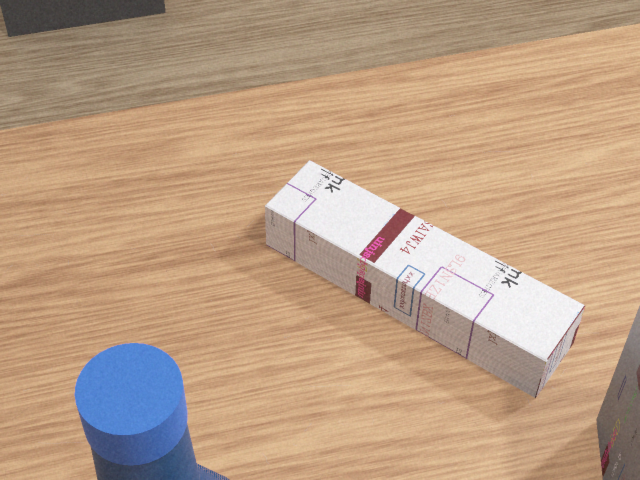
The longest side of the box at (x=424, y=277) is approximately 19.7 cm.
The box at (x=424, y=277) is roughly 6.0 cm across.
